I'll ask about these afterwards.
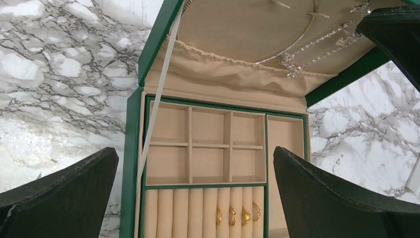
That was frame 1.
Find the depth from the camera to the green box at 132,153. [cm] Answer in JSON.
{"answer_cm": 26}
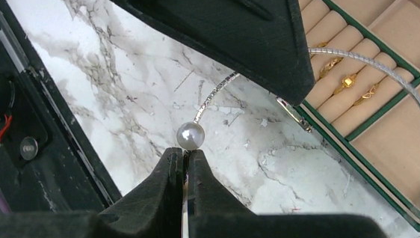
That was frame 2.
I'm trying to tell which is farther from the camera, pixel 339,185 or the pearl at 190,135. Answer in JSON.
{"answer": "pixel 339,185"}
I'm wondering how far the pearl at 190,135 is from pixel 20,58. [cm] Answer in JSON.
{"answer_cm": 39}
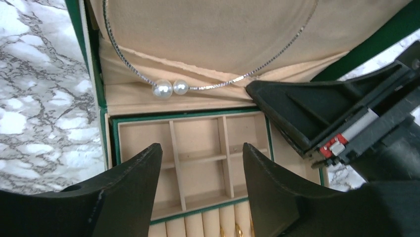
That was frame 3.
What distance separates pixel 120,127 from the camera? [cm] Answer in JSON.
{"answer_cm": 17}
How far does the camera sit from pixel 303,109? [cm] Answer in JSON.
{"answer_cm": 18}
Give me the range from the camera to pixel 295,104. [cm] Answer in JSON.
{"answer_cm": 19}
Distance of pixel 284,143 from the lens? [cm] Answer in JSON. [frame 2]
{"answer_cm": 31}
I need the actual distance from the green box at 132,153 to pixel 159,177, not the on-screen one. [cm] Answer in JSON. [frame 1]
{"answer_cm": 4}
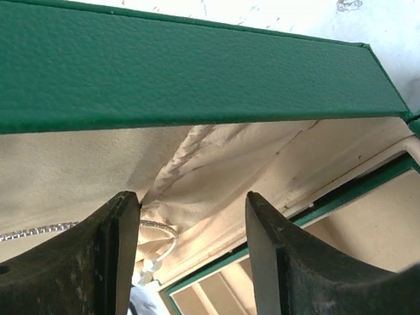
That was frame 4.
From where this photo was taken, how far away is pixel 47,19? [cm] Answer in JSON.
{"answer_cm": 7}
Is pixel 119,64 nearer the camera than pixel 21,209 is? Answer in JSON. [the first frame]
{"answer": false}
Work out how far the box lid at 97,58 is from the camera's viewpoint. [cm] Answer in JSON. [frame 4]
{"answer_cm": 8}
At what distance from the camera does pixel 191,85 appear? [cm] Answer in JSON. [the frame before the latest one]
{"answer_cm": 17}
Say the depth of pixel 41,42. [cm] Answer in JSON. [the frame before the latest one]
{"answer_cm": 21}
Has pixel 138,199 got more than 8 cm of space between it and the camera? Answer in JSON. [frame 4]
{"answer": true}
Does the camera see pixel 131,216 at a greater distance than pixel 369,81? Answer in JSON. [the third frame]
{"answer": false}
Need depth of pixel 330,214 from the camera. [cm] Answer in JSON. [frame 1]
{"answer_cm": 8}
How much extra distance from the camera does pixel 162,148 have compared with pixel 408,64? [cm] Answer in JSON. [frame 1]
{"answer_cm": 7}
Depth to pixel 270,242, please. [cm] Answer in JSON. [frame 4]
{"answer_cm": 9}
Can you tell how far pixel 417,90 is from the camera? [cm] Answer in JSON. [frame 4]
{"answer_cm": 17}
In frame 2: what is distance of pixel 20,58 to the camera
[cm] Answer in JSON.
{"answer_cm": 43}
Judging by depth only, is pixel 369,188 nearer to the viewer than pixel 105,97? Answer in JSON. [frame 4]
{"answer": false}
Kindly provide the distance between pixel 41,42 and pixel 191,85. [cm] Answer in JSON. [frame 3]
{"answer_cm": 16}
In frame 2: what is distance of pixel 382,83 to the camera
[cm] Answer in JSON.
{"answer_cm": 23}
